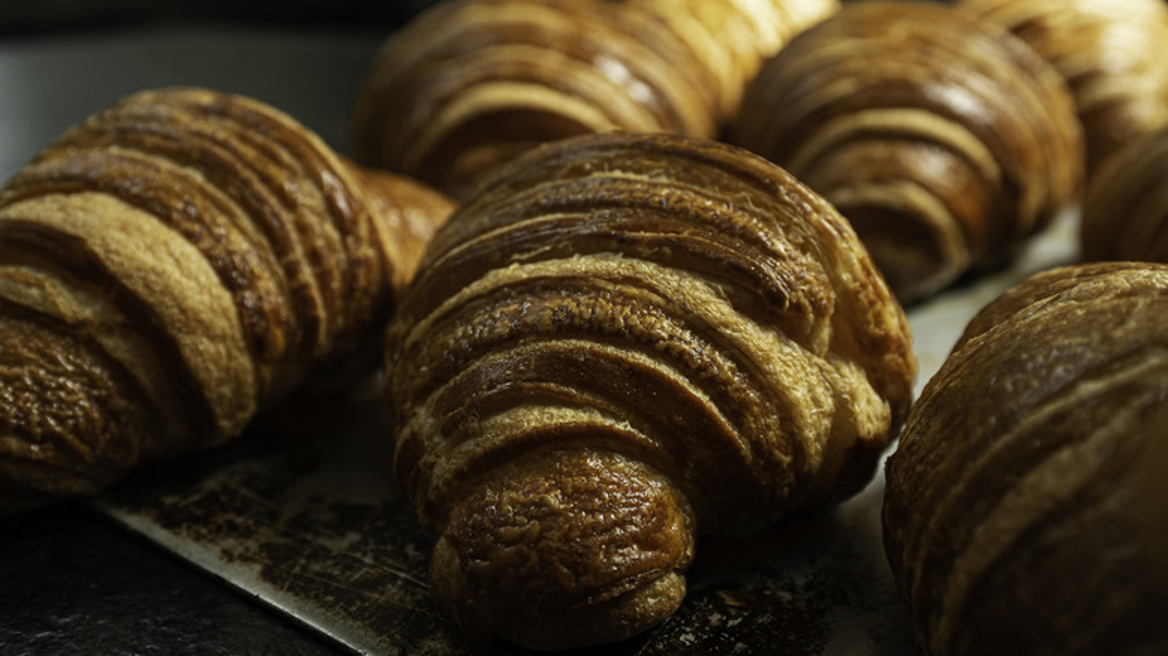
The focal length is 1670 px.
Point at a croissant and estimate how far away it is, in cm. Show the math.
Position in the image: (629, 379)
Endpoints: (432, 559), (836, 213)
Size in pixels = sqrt((836 - 432)**2 + (559 - 213)**2) = 532 px
True size ~ 8.5 cm
Depth = focal length * true size / size in pixels = 1670 * 8.5 / 532 = 26.7 cm
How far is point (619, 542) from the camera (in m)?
0.251
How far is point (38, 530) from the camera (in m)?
0.288
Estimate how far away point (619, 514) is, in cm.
25.3
